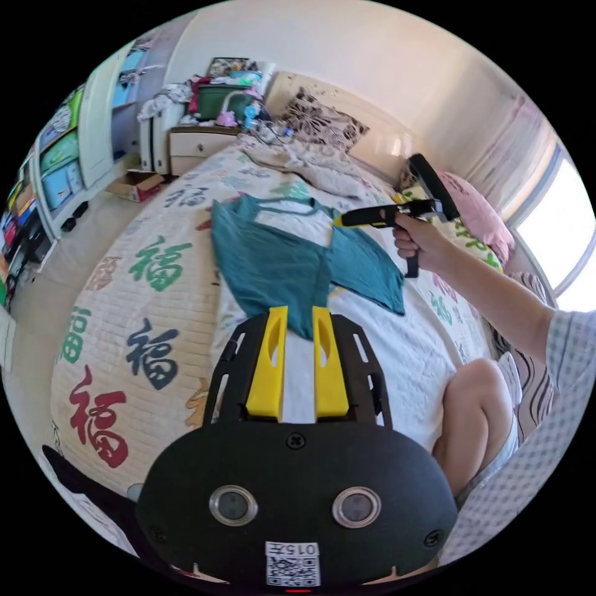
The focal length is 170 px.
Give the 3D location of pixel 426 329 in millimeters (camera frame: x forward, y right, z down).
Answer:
(407, 352, 73)

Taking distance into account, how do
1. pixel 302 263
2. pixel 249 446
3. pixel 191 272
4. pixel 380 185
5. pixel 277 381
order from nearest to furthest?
pixel 249 446 < pixel 277 381 < pixel 191 272 < pixel 302 263 < pixel 380 185

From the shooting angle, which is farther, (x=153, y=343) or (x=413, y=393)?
(x=413, y=393)

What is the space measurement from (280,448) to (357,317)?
1.066ft

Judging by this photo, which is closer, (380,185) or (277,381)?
(277,381)

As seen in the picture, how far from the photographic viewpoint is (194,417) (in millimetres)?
174

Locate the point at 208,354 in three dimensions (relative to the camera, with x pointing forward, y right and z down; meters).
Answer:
(0.224, -0.130, 0.073)

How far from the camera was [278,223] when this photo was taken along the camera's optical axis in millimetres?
423

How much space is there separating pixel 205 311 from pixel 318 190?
0.688 m

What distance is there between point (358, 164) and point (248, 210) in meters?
1.746

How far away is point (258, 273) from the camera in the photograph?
31.7cm

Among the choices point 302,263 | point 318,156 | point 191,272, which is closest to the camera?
point 191,272

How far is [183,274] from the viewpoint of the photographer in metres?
0.273

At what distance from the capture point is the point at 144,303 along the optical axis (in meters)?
0.224

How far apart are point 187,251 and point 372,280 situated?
435 millimetres

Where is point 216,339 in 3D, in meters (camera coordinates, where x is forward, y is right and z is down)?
(0.223, -0.115, 0.050)

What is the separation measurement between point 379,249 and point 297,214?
0.275 m

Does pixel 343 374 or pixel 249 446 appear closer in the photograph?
pixel 249 446

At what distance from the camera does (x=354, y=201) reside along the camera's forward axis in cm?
73.2

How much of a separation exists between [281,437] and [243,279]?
281mm

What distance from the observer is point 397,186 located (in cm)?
155.8

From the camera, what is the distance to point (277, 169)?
65.4 cm

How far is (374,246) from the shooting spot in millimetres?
503
